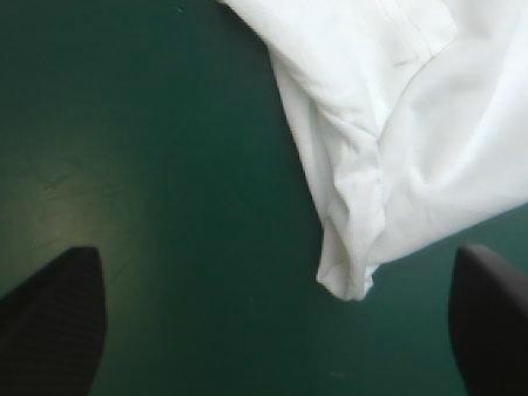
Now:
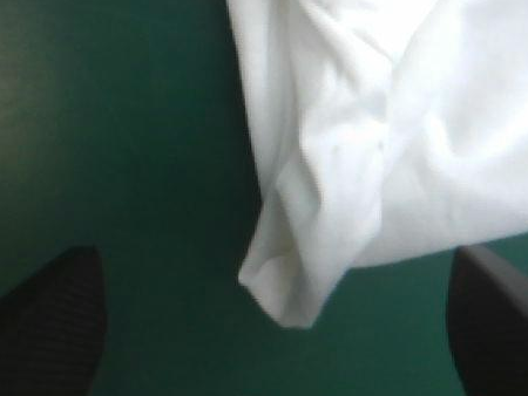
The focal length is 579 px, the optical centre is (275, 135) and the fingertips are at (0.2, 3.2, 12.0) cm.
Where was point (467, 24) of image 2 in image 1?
[416, 112]
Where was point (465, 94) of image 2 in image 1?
[424, 150]
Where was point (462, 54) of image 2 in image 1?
[418, 128]
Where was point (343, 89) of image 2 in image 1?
[352, 154]
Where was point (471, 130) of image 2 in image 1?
[432, 168]
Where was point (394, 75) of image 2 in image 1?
[379, 143]
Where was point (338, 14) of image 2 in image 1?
[342, 116]
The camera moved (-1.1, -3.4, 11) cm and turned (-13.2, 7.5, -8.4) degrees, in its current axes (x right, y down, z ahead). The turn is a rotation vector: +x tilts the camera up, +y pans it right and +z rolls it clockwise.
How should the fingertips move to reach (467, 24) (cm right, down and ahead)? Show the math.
Match in image 1: (416, 112)
Lens distortion: small
With the camera's turn undone = (416, 112) rotated by (13.2, -7.5, 8.4) degrees = (353, -7)
Shift in x = 353 - 467 = -114 px
Pixels from centre = 353 - 275 = 78 px
Depth = (focal length × move right - pixels from centre × move ahead) / shift = (579 × (-1.1) - 78 × 11) / (-114) = (-636.9 - 858) / (-114) = -1494.9 / (-114) = 13.1 cm
Right of the camera = (x - centre x) × depth / focal length = (467 - 275) × 13.1 / 579 = 4.3 cm
Down from the camera = (y - centre y) × depth / focal length = (24 - 135) × 13.1 / 579 = -2.5 cm
From the fingertips = (right, down, depth) - fingertips = (4.3, -2.5, 13.1) - (0.2, 3.2, 12.0) = (4.1, -5.7, 1.1) cm
Between the fingers? no
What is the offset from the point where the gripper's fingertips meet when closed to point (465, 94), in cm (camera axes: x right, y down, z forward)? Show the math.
Match in image 1: (424, 150)
Lens distortion: small
With the camera's turn undone = (424, 150) rotated by (13.2, -7.5, 8.4) degrees = (353, 33)
Shift in x = 353 - 465 = -112 px
Pixels from centre = 353 - 275 = 78 px
Depth = (focal length × move right - pixels from centre × move ahead) / shift = (579 × (-1.1) - 78 × 11) / (-112) = (-636.9 - 858) / (-112) = -1494.9 / (-112) = 13.3 cm
Right of the camera = (x - centre x) × depth / focal length = (465 - 275) × 13.3 / 579 = 4.4 cm
Down from the camera = (y - centre y) × depth / focal length = (94 - 135) × 13.3 / 579 = -0.9 cm
From the fingertips = (right, down, depth) - fingertips = (4.4, -0.9, 13.3) - (0.2, 3.2, 12.0) = (4.2, -4.1, 1.3) cm
Between the fingers? no
